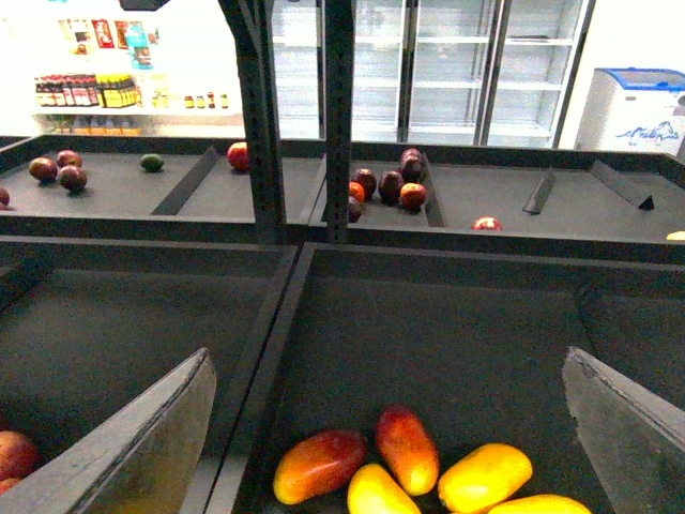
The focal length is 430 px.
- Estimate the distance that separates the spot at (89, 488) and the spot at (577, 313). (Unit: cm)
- Roughly 90.1 cm in a straight line.
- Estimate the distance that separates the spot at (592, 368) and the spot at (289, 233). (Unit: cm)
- Roughly 92.9 cm in a straight line.
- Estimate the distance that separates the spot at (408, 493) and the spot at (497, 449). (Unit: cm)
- Roughly 12.1 cm in a straight line.
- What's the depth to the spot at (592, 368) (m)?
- Close to 0.089 m.
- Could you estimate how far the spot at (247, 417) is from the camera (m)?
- Depth: 0.525 m.
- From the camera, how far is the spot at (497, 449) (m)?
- The camera is 0.505 m from the spot at (497, 449).
